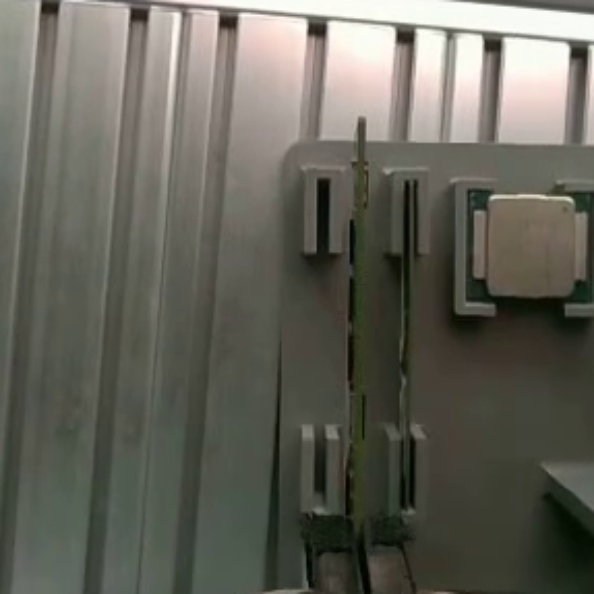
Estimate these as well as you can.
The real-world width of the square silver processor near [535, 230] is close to 4.4 centimeters.
